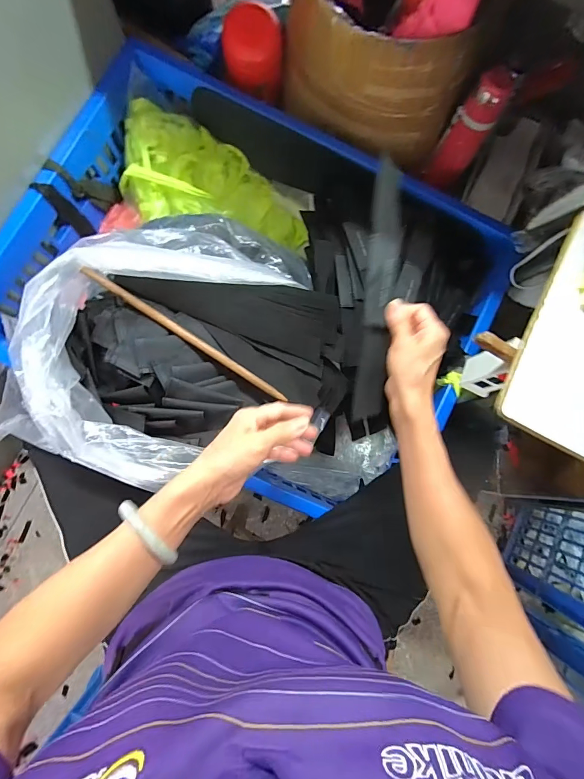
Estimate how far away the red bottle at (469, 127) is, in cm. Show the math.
Edge pixels: (507, 68), (432, 185)
Real size ≈ 24.9 cm
Size in pixels = sqrt((507 - 432)^2 + (185 - 68)^2) = 139 px
Focal length ≈ 360 px
Depth = focal length * real size / size in pixels = 360 * 24.9 / 139 = 64.5 cm
